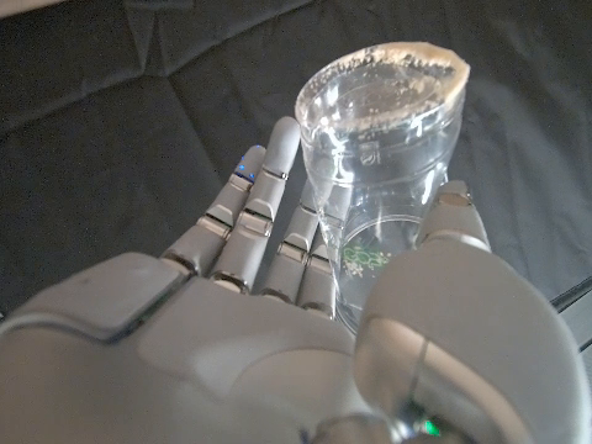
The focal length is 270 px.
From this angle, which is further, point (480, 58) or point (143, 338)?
point (480, 58)

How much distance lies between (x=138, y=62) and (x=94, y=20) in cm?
7.0

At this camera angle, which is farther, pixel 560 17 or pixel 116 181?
pixel 560 17

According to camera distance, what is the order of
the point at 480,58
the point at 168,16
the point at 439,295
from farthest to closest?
1. the point at 480,58
2. the point at 168,16
3. the point at 439,295

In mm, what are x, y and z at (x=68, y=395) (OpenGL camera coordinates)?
(-37, -26, -45)

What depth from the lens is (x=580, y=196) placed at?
0.526 metres

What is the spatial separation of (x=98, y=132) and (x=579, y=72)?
0.878 meters

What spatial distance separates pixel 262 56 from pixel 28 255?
0.458 meters

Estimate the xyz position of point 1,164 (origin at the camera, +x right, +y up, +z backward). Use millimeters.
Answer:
(-421, 75, -413)

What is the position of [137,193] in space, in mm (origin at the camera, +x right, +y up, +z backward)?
(-249, 42, -444)

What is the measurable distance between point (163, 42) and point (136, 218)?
0.826 ft

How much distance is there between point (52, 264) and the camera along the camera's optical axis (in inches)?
17.14

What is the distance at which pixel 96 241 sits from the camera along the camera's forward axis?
0.442 meters

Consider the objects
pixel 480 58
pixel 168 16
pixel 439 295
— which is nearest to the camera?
pixel 439 295

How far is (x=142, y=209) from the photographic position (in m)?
0.447

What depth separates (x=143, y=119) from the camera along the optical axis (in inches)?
17.18

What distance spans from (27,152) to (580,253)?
983mm

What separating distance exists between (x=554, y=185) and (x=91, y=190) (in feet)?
2.697

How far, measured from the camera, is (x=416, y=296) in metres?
0.051

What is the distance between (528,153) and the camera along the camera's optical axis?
0.515 meters

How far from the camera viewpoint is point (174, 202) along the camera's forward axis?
451 millimetres

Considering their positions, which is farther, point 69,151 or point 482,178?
point 482,178

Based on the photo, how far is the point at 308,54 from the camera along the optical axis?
1.508ft
